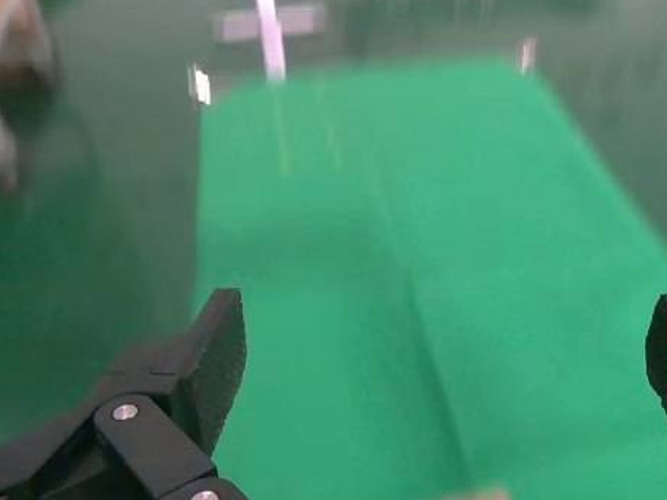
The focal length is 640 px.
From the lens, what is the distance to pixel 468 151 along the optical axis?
98.8cm

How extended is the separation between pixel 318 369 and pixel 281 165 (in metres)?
0.419

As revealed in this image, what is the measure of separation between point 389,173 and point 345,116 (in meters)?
0.192

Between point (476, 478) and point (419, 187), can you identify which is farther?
point (419, 187)

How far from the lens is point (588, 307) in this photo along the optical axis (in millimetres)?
730

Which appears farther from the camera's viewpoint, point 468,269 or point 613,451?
point 468,269

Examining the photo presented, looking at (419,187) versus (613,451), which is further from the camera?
(419,187)

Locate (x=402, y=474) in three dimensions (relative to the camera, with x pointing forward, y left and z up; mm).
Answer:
(619, -69, -222)

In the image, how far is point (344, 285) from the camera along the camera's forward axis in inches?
32.57

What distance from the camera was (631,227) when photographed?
0.813 metres

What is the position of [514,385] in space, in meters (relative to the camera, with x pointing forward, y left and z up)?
(0.670, -0.197, -0.147)

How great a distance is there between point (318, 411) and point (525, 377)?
0.230 m

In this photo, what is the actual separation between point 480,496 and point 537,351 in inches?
7.34

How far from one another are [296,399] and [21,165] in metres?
1.545

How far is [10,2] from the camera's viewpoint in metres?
2.093

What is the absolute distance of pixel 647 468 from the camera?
1.864 ft

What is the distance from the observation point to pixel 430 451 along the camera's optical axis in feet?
2.075

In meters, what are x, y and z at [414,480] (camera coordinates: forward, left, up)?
(0.611, -0.080, -0.226)

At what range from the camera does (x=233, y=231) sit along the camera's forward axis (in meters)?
0.949

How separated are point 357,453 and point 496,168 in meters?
0.500

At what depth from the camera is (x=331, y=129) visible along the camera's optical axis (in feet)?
3.616
